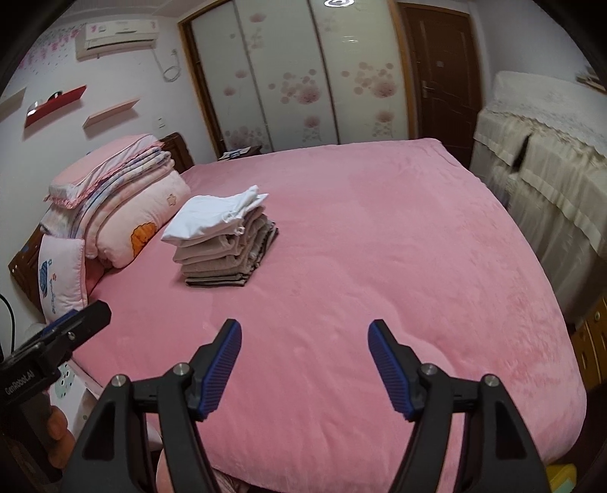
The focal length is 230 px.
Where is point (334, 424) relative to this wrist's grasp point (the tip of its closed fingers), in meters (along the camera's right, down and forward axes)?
(0.045, 0.223, 0.170)

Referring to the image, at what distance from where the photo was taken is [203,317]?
0.531m

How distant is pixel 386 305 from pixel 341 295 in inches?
3.98

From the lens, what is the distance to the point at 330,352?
40.3 cm

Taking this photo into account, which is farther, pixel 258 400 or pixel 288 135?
pixel 288 135

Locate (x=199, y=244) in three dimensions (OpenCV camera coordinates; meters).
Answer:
(-0.279, -0.045, 0.569)

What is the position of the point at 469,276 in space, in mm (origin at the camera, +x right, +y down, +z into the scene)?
(382, 36, 444)

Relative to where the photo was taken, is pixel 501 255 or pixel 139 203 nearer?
pixel 501 255

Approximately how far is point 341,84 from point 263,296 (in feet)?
6.823

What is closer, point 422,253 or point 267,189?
point 422,253

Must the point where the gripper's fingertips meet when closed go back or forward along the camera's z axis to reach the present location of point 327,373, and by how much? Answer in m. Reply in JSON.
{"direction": "forward", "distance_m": 0.243}

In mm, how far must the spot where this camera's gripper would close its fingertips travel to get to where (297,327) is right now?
346

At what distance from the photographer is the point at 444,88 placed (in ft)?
5.807

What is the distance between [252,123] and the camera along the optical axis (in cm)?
213.3

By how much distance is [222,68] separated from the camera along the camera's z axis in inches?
67.64

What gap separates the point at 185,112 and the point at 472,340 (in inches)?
108.17

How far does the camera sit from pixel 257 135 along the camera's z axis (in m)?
2.220

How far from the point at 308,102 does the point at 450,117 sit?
5.665ft

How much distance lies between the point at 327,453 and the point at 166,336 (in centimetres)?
46.7

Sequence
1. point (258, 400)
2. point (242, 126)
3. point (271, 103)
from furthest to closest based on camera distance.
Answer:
1. point (242, 126)
2. point (271, 103)
3. point (258, 400)

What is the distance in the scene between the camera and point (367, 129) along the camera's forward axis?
1.919 metres

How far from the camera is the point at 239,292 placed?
22.73 inches

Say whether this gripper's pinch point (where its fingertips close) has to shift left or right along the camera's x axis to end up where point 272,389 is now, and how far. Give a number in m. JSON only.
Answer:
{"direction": "left", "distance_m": 0.060}

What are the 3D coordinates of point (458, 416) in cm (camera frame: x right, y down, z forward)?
(24.6, 25.0, 24.9)

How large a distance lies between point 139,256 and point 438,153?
1630 mm

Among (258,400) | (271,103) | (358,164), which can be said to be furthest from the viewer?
(271,103)

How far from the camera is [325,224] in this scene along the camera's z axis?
2.404 ft
